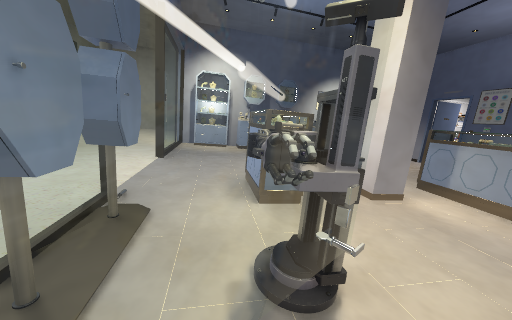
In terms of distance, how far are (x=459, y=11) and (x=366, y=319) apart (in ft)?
20.787

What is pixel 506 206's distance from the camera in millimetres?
2416

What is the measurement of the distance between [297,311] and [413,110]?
269.8 cm

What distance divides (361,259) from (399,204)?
5.334ft

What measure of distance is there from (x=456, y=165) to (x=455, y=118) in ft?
18.848

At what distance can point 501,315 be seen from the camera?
1.047 m

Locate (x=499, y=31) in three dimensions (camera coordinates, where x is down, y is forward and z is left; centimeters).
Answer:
(-313.5, 491.7, -594.1)

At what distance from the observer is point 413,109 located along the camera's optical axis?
2.501 metres

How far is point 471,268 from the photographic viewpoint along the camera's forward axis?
1.413 m

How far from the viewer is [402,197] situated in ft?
8.981

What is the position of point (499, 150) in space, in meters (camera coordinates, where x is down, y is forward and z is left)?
(-0.118, 2.508, -3.030)

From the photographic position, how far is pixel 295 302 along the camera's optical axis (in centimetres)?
95.7

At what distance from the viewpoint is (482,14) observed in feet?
14.199

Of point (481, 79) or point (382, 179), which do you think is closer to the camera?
point (382, 179)

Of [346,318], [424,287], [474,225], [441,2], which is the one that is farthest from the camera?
[441,2]

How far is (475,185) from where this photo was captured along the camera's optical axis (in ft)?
8.915

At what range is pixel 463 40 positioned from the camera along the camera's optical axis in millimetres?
5520

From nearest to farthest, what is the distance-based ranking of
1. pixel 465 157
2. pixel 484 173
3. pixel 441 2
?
pixel 441 2
pixel 484 173
pixel 465 157

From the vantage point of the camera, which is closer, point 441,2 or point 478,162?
point 441,2

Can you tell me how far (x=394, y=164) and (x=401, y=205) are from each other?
0.524m

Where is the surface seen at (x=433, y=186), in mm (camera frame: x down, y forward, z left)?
(423, 3215, -2832)

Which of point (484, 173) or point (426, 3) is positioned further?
point (484, 173)

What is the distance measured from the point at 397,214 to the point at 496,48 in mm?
6526
